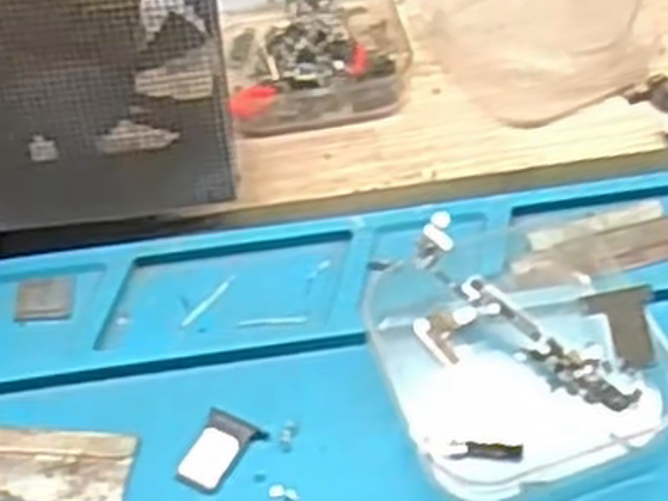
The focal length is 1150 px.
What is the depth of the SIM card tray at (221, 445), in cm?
26.5
